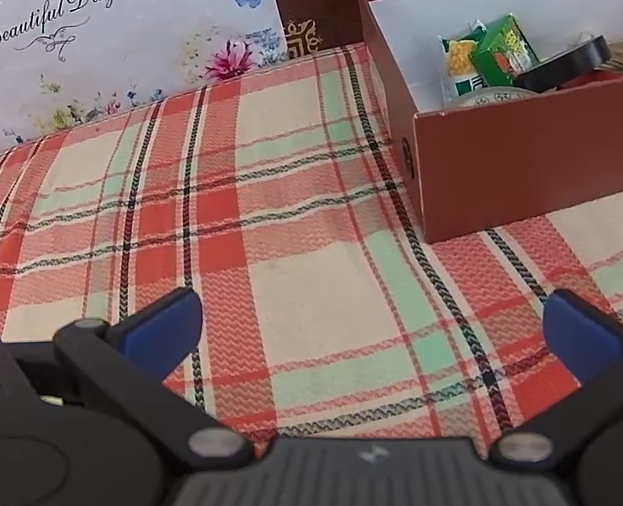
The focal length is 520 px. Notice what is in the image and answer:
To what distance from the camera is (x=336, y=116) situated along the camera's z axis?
1.339ft

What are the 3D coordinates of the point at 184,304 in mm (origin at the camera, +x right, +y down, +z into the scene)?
(-32, 13, 130)

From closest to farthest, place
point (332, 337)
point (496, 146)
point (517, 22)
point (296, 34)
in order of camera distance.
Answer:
1. point (496, 146)
2. point (332, 337)
3. point (517, 22)
4. point (296, 34)

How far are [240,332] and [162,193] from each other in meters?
0.150

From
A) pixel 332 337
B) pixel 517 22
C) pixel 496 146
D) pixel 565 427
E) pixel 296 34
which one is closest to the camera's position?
pixel 565 427

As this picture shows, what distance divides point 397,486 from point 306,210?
298 mm

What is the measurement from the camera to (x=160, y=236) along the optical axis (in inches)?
14.12

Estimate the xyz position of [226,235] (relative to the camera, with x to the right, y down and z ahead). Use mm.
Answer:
(-57, -11, 347)

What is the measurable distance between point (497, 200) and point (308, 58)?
27.5 cm

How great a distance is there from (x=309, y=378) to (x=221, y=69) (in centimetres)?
35.3

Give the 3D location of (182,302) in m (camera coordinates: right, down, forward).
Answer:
(-0.032, 0.013, 0.129)

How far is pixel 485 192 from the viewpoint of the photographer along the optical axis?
28.2 cm

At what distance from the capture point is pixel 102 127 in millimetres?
479

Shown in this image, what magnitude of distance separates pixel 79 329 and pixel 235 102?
38.9 cm

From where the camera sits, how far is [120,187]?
404 mm

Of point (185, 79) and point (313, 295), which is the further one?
point (185, 79)

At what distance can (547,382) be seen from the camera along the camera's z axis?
232 millimetres

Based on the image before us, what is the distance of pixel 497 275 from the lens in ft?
0.926

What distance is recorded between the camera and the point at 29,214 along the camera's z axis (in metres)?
0.403

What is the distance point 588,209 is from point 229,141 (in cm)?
27.8

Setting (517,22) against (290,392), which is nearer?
(290,392)

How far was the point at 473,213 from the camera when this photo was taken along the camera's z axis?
0.294 metres

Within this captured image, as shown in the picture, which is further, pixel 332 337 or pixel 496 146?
pixel 332 337
